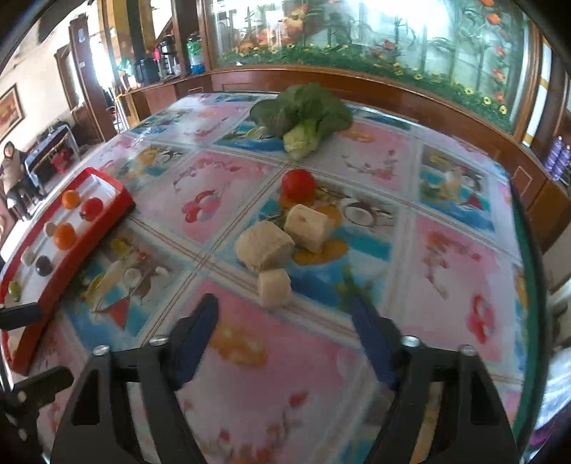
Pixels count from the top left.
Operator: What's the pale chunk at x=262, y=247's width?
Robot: 3.5 centimetres
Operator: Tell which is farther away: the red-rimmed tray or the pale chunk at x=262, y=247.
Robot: the red-rimmed tray
